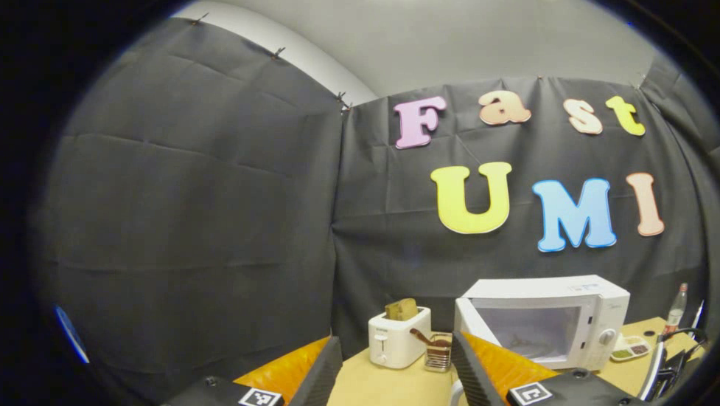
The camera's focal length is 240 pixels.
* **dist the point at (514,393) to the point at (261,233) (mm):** 935
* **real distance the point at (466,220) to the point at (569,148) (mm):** 635
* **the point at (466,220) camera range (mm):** 876
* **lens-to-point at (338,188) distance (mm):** 1222
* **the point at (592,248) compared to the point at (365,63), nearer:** point at (592,248)
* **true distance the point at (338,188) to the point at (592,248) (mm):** 1222
